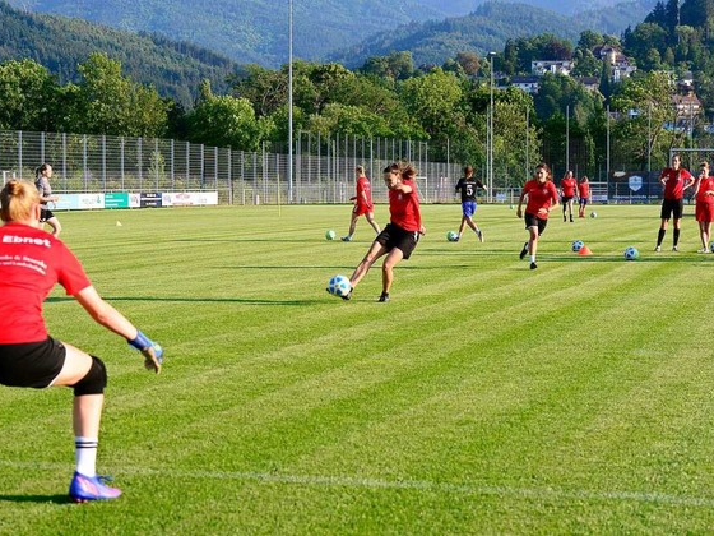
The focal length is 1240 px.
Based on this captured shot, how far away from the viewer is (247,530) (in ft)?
19.7

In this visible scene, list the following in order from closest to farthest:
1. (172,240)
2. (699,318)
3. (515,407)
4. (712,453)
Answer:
1. (712,453)
2. (515,407)
3. (699,318)
4. (172,240)

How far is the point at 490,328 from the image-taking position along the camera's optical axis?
13.2 metres

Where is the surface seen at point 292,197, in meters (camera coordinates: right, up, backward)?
(-3.92, 4.31, -75.57)

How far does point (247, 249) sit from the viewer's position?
2661cm

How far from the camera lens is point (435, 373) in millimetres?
10303

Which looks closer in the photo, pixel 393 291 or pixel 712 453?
pixel 712 453

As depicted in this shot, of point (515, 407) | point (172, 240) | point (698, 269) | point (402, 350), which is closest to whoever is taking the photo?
point (515, 407)

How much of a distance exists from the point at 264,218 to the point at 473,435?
39.6 meters

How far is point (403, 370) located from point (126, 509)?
14.4ft

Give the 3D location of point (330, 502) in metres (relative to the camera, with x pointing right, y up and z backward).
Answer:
(-0.14, -1.22, -6.48)

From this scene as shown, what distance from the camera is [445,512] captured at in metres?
6.29

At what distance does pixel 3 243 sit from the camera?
6.20 meters

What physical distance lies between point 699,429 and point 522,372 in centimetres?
237

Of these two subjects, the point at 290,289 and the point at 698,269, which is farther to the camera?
the point at 698,269

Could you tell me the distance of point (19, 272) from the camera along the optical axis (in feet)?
20.3

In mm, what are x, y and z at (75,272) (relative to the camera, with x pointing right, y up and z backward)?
(-1447, -23, -6390)

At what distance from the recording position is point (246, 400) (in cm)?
911

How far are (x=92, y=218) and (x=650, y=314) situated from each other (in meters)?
33.6

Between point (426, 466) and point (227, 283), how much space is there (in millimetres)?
11279

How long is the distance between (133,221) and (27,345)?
37473 mm

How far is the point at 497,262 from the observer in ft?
75.2

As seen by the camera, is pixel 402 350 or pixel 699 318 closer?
pixel 402 350
